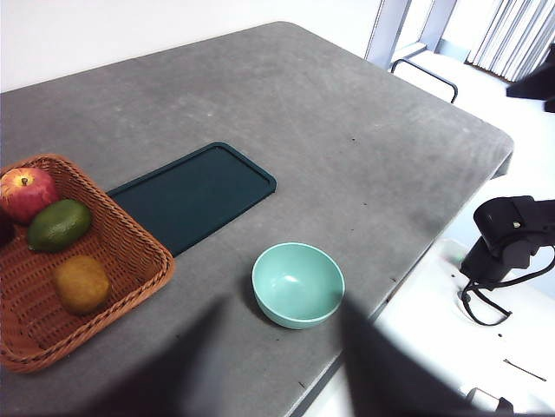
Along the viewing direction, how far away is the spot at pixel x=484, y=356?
about 52.6 centimeters
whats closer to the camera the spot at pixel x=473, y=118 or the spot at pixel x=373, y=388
the spot at pixel x=373, y=388
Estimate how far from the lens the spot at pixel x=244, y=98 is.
about 89.7 centimeters
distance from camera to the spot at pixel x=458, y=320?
about 56.2 centimeters
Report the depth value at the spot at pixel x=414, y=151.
about 85.7 centimeters
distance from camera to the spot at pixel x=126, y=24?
about 88.3 centimeters
